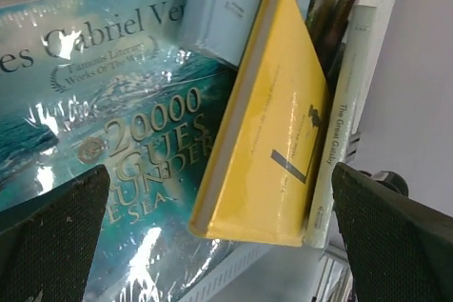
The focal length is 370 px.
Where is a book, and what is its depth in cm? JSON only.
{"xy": [257, 184], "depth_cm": 22.9}
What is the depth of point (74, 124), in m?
0.160
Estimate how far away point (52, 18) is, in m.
0.139
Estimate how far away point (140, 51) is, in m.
0.172
